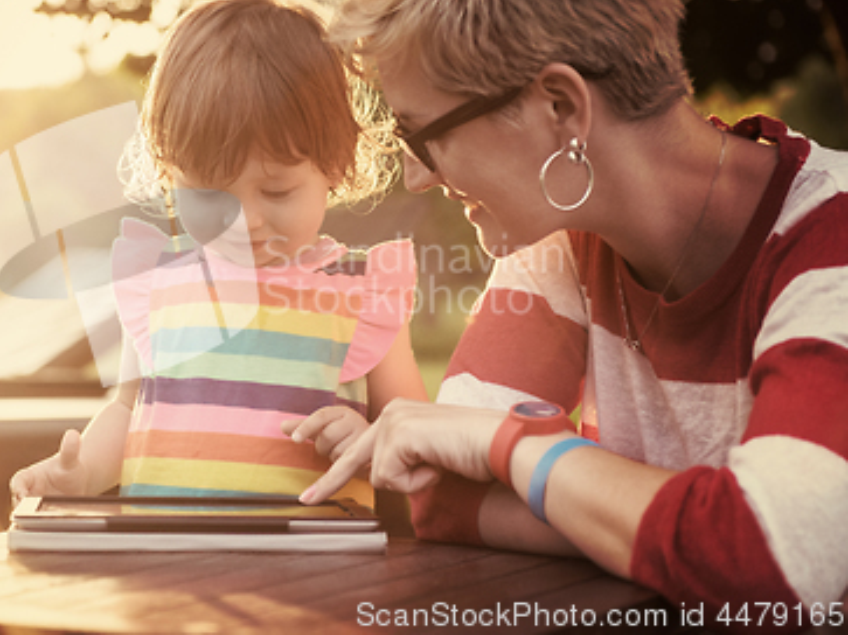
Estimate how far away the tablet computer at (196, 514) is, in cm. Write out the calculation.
Edge pixels: (11, 516), (373, 514)
Physical size ≈ 21.4 cm
Size in pixels = √((373 − 11)² + (516 − 514)²) = 362 px
Focal length ≈ 3010 px
Distance = focal length × physical size / size in pixels = 3010 × 21.4 / 362 = 177.9 cm
